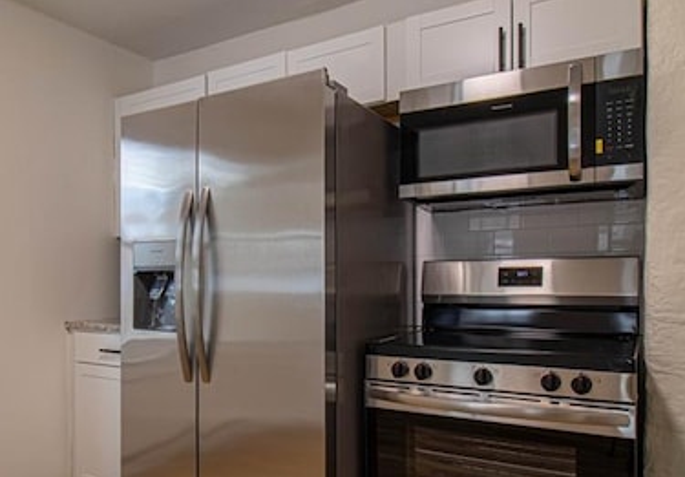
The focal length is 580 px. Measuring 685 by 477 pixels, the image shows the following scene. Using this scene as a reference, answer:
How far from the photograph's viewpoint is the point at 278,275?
1.93 m

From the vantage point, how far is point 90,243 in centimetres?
301

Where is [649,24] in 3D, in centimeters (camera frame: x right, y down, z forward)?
(89, -62, 195)

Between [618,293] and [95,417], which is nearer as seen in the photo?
[618,293]

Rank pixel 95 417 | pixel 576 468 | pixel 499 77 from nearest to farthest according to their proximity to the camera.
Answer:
pixel 576 468 < pixel 499 77 < pixel 95 417

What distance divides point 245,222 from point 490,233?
1067 mm

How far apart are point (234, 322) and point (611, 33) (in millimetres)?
1595

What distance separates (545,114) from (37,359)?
246cm

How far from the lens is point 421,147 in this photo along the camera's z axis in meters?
2.26

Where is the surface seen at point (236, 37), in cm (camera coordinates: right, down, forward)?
(-61, -112, 328)

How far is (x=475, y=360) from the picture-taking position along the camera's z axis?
182 centimetres

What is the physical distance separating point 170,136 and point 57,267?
3.81 ft

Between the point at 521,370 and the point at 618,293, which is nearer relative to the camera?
the point at 521,370

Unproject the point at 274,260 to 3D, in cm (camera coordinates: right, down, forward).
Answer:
(-23, 8, 194)

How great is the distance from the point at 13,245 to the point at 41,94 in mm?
792

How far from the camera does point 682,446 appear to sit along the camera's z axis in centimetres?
182

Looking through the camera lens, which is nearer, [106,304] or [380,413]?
[380,413]

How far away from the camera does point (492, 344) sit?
200 centimetres

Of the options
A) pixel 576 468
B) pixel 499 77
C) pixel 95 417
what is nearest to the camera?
pixel 576 468

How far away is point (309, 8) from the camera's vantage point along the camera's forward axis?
299 centimetres

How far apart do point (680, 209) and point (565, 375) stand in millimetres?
599

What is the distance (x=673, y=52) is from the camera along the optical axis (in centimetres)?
192

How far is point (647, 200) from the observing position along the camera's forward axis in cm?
193
